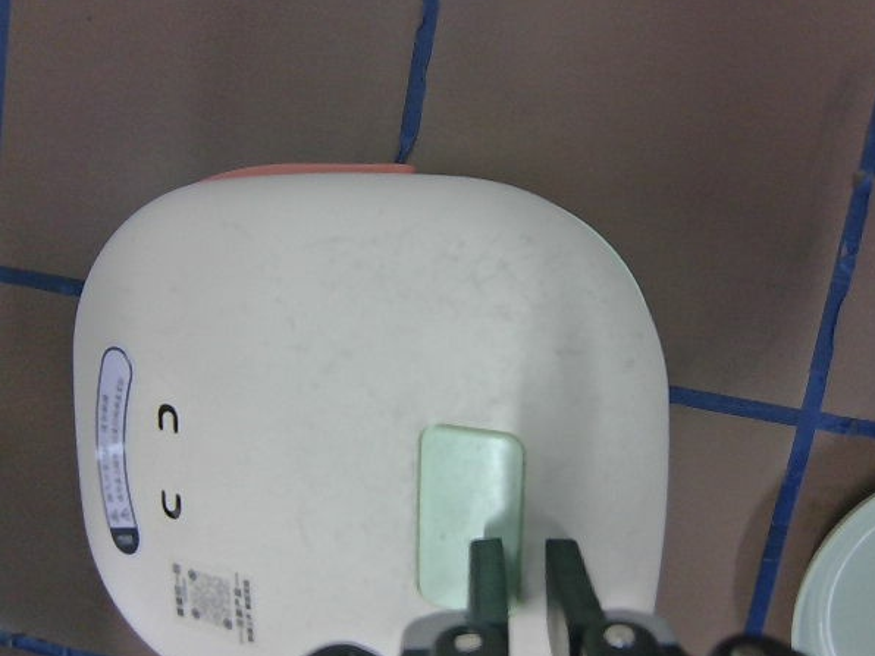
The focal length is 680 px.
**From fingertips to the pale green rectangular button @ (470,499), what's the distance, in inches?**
1.6

